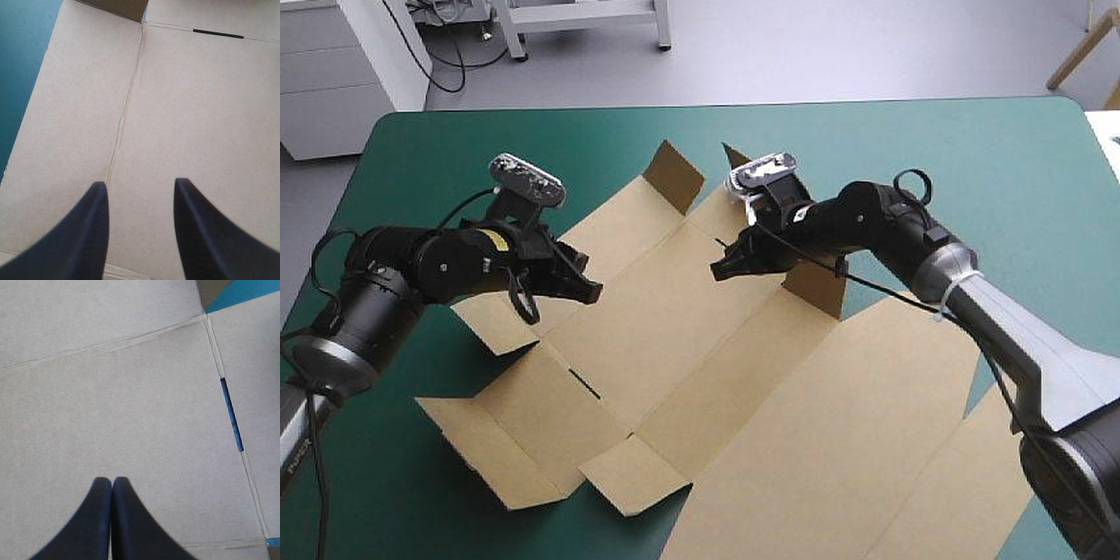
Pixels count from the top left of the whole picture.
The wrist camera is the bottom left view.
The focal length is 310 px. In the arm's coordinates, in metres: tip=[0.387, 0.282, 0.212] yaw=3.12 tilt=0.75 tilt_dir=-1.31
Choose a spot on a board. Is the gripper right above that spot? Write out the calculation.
Board: pixel (83, 406)
Going straight down, the gripper lands at: (149, 516)
Offset right in the picture: about -0.057 m
Offset up in the picture: about 0.093 m
Picture right, in the arm's axes = (cos(yaw), sin(yaw)) = (cos(3.12), sin(3.12)) = (-1.000, 0.022)
Picture up, in the arm's axes = (-sin(yaw), cos(yaw)) = (-0.022, -1.000)
Move = offset right * picture right + offset up * picture up = -0.057 * (-1.000, 0.022) + 0.093 * (-0.022, -1.000) = (0.055, -0.094) m
Goal = tip + move = (0.387, 0.282) + (0.055, -0.094) = (0.442, 0.188) m
Length of the move = sqrt(0.055^2 + (-0.094)^2) = 0.109 m
Lined up (within 0.02 m)? 0.109 >= 0.02, so no
